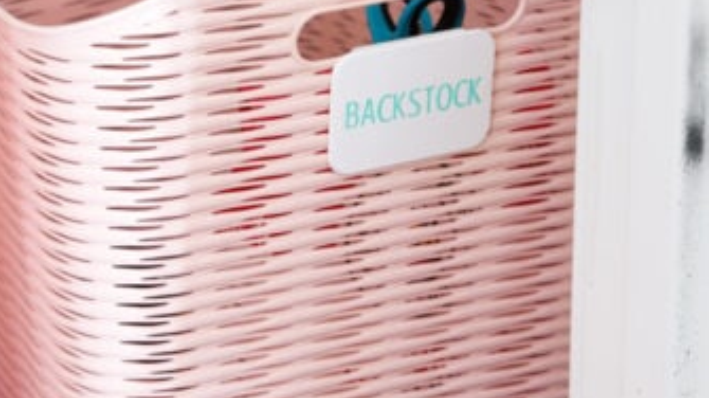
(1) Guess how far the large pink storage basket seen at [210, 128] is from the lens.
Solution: Approximately 135 cm.
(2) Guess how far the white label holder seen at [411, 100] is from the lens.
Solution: Approximately 138 cm.
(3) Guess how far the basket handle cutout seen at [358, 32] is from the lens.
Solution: Approximately 167 cm.
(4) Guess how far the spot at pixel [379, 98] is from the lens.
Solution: Approximately 137 cm.
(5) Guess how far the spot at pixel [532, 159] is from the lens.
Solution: Approximately 143 cm.
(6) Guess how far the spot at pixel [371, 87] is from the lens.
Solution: Approximately 137 cm.
